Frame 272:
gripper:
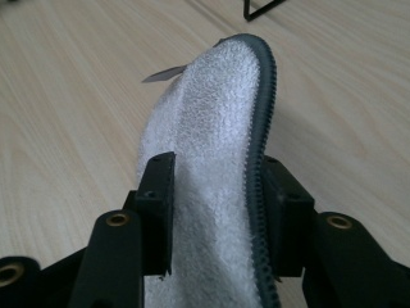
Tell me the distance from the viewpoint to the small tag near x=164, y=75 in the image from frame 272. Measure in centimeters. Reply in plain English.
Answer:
The camera's distance to the small tag near x=164, y=75 in the image from frame 272 comes out to 20.4 cm.
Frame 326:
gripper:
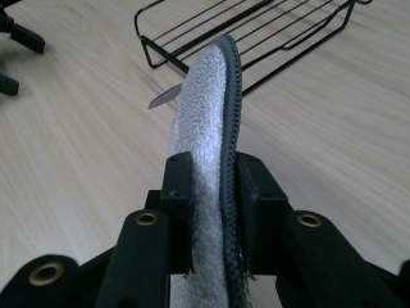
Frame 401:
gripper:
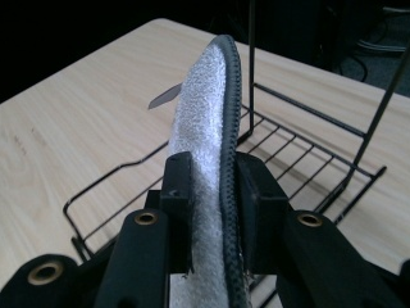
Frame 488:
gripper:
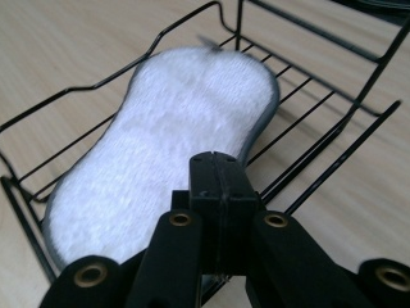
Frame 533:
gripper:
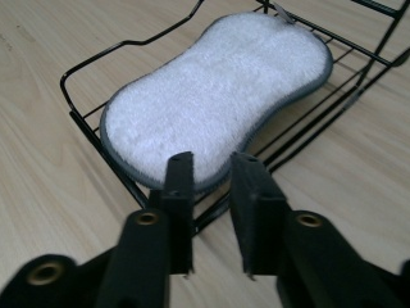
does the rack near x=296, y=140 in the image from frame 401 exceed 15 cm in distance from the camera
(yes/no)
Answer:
Yes
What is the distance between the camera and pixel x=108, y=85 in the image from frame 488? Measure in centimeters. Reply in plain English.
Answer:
The camera sees pixel x=108, y=85 in the image from frame 488 at a depth of 25.0 cm.
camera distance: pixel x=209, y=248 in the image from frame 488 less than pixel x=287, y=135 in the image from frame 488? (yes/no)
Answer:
Yes
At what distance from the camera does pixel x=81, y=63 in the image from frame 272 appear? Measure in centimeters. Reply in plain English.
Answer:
Measured from the camera, pixel x=81, y=63 in the image from frame 272 is 21.9 cm away.
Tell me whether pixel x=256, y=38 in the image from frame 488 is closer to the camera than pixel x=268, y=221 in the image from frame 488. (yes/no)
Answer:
No
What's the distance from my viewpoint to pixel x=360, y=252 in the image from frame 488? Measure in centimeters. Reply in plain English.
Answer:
As far as I can tell, pixel x=360, y=252 in the image from frame 488 is 16.6 cm from the camera.
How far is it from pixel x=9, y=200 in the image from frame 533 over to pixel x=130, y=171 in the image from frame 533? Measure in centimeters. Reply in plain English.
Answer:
Measured in 3D, the distance from pixel x=9, y=200 in the image from frame 533 to pixel x=130, y=171 in the image from frame 533 is 11.7 cm.
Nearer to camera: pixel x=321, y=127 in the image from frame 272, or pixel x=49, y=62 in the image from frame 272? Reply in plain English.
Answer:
Comparing pixel x=321, y=127 in the image from frame 272 with pixel x=49, y=62 in the image from frame 272, the nearer to the camera is pixel x=321, y=127 in the image from frame 272.
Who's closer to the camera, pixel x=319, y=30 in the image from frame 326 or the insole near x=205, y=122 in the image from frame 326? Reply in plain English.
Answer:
Of pixel x=319, y=30 in the image from frame 326 and the insole near x=205, y=122 in the image from frame 326, the camera is closer to the insole near x=205, y=122 in the image from frame 326.
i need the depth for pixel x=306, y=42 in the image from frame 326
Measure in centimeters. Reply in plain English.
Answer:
Pixel x=306, y=42 in the image from frame 326 is at a depth of 31.4 cm.
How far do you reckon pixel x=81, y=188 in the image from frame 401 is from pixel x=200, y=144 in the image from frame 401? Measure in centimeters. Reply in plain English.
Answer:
The actual distance between pixel x=81, y=188 in the image from frame 401 and pixel x=200, y=144 in the image from frame 401 is close to 22.8 cm.
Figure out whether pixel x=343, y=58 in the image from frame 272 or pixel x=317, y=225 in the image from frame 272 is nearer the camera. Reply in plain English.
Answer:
Between pixel x=317, y=225 in the image from frame 272 and pixel x=343, y=58 in the image from frame 272, the lens is nearest to pixel x=317, y=225 in the image from frame 272.
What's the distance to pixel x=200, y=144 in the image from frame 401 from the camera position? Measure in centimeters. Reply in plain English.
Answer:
The camera sees pixel x=200, y=144 in the image from frame 401 at a depth of 10.2 cm.
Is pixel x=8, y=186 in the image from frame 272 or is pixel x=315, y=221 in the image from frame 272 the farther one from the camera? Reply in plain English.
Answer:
Between pixel x=8, y=186 in the image from frame 272 and pixel x=315, y=221 in the image from frame 272, the more distant from the lens is pixel x=8, y=186 in the image from frame 272.
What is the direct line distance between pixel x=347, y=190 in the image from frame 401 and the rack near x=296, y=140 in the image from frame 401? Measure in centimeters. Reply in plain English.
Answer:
The distance separating pixel x=347, y=190 in the image from frame 401 and the rack near x=296, y=140 in the image from frame 401 is roughly 6.9 cm.
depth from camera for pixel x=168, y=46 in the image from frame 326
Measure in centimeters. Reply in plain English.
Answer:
Relative to the camera, pixel x=168, y=46 in the image from frame 326 sits at a depth of 33.8 cm.
